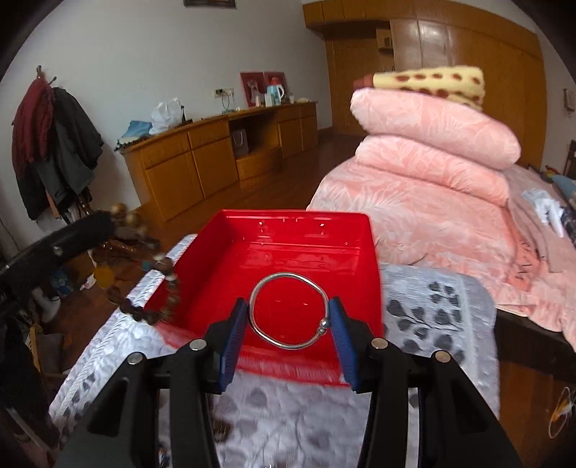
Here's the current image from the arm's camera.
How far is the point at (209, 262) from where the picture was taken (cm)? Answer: roughly 33.2 centimeters
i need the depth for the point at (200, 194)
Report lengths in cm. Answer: roughly 158.1 centimeters
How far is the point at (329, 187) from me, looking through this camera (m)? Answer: roughly 0.700 meters
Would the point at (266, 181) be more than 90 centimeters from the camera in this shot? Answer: yes
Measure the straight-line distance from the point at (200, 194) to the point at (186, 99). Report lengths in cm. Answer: roughly 98.0 centimeters
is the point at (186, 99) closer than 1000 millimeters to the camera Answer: no
